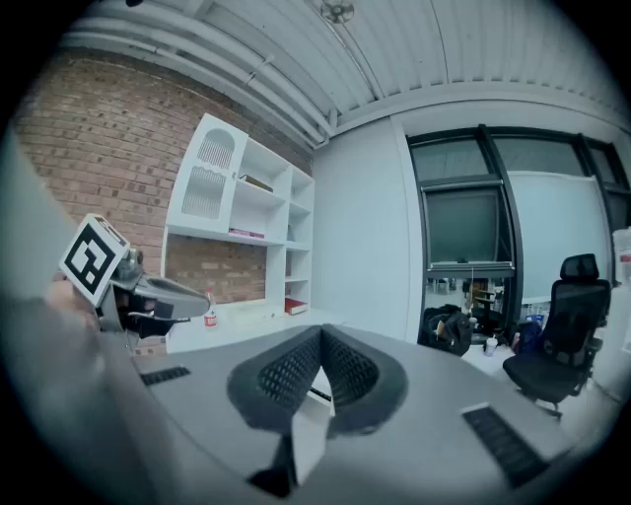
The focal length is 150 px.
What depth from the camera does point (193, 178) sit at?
2.022 ft

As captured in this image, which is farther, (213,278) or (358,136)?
(358,136)

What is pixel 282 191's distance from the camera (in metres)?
1.107

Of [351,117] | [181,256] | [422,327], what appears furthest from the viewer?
[351,117]

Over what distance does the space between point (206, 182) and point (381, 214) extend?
1.309 m

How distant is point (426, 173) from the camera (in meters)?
1.329

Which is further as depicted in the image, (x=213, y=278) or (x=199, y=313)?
(x=213, y=278)

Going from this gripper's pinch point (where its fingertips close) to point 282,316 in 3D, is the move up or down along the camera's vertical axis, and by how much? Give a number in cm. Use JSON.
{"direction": "down", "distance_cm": 39.9}

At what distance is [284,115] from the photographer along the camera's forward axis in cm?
119.0

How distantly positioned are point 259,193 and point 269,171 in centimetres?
36.2

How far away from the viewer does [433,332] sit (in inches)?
37.56

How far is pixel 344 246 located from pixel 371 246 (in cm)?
26.2

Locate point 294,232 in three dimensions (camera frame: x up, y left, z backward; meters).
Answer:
(0.174, 0.228, -1.375)

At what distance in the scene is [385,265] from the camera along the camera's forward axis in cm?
117.5

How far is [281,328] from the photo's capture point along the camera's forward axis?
777 millimetres

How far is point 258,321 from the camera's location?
0.816 meters

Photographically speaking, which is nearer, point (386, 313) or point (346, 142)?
point (386, 313)

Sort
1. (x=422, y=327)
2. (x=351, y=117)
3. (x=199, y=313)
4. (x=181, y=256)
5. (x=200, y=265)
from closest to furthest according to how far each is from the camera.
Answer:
(x=199, y=313) < (x=181, y=256) < (x=200, y=265) < (x=422, y=327) < (x=351, y=117)

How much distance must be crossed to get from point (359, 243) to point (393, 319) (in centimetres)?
72.1

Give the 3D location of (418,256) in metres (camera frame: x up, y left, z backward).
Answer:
(-0.047, -0.769, -1.024)

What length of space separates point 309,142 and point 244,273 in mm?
1599

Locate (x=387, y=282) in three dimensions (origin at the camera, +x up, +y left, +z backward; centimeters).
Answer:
(-26.2, -57.1, -115.1)

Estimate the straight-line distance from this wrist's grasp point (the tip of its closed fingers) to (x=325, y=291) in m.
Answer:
1.441

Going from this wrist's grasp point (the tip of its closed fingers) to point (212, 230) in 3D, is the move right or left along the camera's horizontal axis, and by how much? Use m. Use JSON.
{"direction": "left", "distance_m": 0.517}

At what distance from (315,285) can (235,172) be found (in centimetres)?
126.9

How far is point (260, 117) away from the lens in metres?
1.170

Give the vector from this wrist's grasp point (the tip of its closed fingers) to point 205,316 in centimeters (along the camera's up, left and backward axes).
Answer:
(-27.8, 56.6, -50.7)
